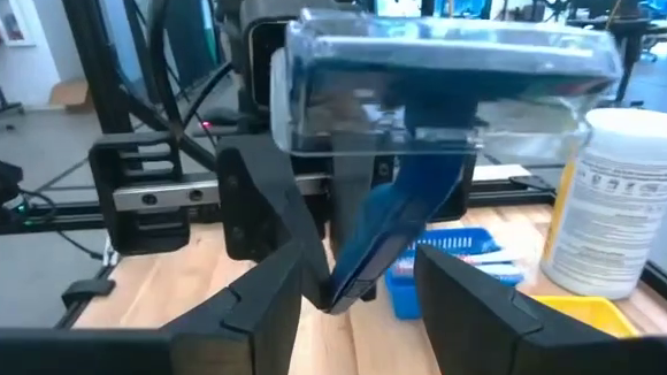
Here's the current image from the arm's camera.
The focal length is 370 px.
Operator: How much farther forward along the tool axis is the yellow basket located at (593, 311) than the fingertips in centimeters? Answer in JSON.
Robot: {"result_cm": 21.5}
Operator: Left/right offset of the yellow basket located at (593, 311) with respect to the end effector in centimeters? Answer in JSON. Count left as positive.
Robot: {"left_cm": -25.7}
